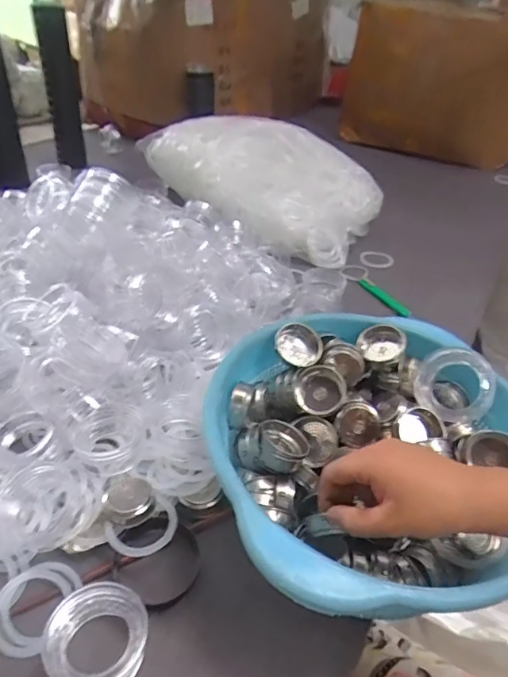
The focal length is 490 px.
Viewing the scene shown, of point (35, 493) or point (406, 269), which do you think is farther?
point (406, 269)

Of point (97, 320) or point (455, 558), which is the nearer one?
point (455, 558)

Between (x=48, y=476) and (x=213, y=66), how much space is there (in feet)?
3.802

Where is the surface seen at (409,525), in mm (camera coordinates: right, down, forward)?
(103, 124, 324)

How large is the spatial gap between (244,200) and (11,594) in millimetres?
664

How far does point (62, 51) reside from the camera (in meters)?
1.080

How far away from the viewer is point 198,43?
122.2cm

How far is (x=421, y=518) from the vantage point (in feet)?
1.055

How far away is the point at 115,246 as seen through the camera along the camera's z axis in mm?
583

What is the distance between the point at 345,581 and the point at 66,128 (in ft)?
3.975

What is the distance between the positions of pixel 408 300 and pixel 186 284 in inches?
51.64

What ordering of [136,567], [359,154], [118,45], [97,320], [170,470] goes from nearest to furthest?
[136,567] < [170,470] < [97,320] < [118,45] < [359,154]

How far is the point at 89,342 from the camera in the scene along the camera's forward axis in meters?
0.497

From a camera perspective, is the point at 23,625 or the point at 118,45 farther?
the point at 118,45

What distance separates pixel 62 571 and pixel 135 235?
0.364 metres

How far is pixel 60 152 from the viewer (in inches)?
47.64

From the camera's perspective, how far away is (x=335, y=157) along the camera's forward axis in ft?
3.095

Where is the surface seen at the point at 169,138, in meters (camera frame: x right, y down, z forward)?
(-0.175, -0.416, 1.019)

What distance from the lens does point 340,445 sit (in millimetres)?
453

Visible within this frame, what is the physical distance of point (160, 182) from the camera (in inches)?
41.55

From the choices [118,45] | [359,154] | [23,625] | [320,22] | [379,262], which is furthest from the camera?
[320,22]

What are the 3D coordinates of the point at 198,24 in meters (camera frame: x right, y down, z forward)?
(-0.136, -0.775, 1.209)

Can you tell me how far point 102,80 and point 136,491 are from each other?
1.329m
